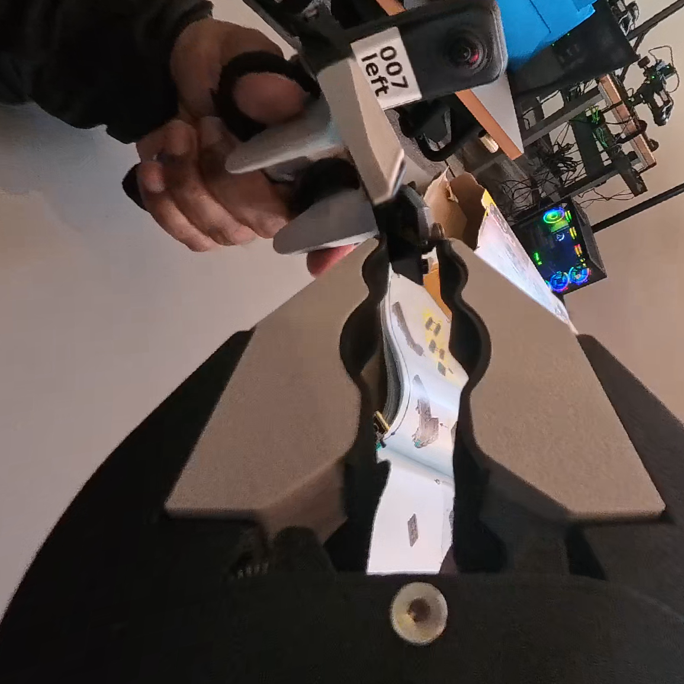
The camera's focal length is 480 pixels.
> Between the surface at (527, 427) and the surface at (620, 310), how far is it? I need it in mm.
3205 mm.
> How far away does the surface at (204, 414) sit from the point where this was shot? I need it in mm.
84 mm.
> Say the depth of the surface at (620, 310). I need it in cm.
275.6 cm.
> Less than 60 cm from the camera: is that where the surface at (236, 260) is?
Yes.
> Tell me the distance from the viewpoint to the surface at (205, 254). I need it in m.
0.318 m.
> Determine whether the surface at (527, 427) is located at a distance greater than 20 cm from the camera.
No.
